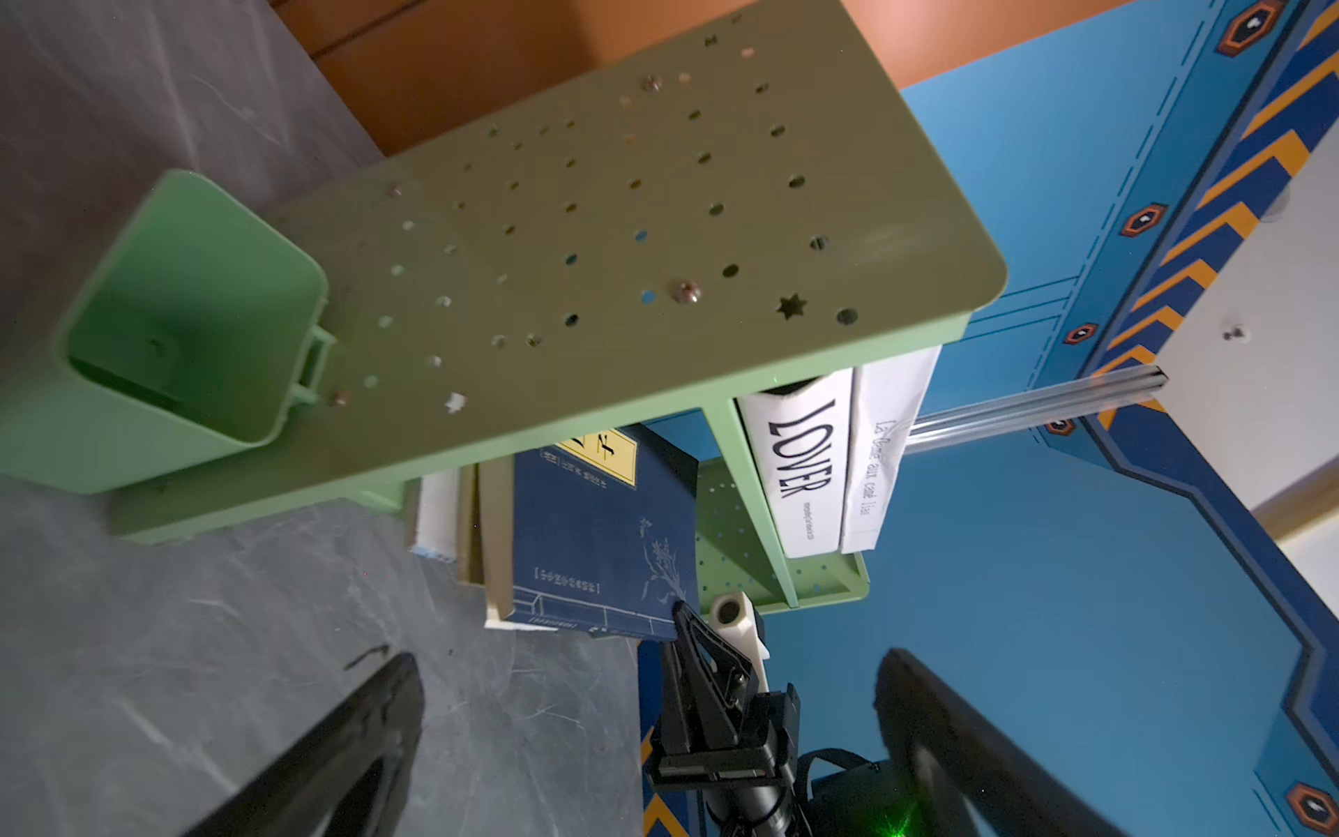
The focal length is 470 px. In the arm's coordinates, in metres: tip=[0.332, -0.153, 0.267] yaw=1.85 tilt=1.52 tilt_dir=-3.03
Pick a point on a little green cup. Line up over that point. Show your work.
Little green cup: pixel (182, 326)
Spot straight below the gripper: left of the picture
Error right in the picture: about -0.059 m (measured parallel to the ground, though from here the point appears right of the landing spot)
Error up in the picture: about 0.168 m
Picture right, in the arm's axes = (cos(yaw), sin(yaw)) = (cos(1.85), sin(1.85)) = (-0.276, 0.961)
Picture up, in the arm's axes = (-sin(yaw), cos(yaw)) = (-0.961, -0.276)
Move = error right * picture right + error up * picture up = -0.059 * (-0.276, 0.961) + 0.168 * (-0.961, -0.276) = (-0.145, -0.103) m
Goal = tip + move = (0.332, -0.153) + (-0.145, -0.103) = (0.187, -0.256) m
Distance to move = sqrt((-0.145)^2 + (-0.103)^2) = 0.178 m
Lined up already (within 0.02 m)? 0.178 >= 0.02, so no
